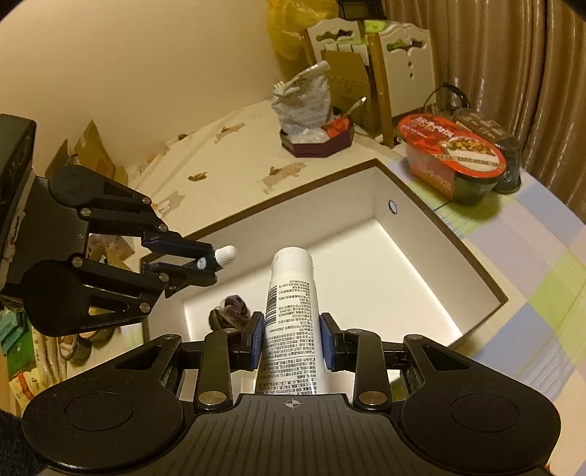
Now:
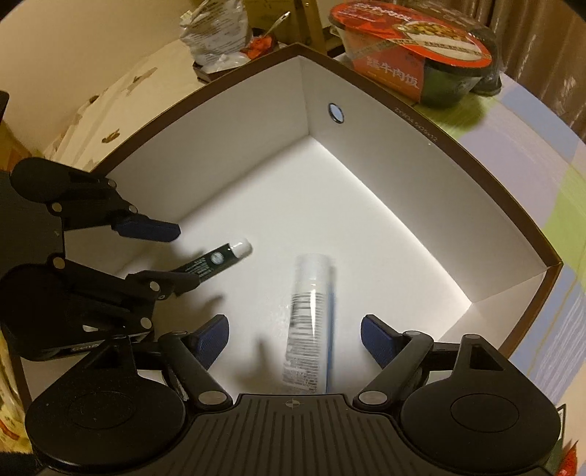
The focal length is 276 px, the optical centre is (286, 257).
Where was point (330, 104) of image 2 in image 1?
[390, 201]
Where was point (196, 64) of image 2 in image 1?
[282, 132]
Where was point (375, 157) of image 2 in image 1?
[411, 238]
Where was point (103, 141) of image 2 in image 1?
[189, 178]
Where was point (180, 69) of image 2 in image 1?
[266, 129]
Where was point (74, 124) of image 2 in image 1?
[162, 154]
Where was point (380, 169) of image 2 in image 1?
[414, 246]
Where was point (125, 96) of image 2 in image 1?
[214, 142]
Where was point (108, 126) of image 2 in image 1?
[195, 166]
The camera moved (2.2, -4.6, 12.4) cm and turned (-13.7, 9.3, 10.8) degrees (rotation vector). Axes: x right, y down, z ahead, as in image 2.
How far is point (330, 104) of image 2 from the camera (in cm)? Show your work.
Same point in image 1: (390, 201)
Lens distortion: too large to triangulate
Depth by eye ≈ 19.1 cm
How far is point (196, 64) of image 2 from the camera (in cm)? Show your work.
Same point in image 1: (282, 132)
Lens distortion: too large to triangulate
Depth by eye ≈ 72.5 cm
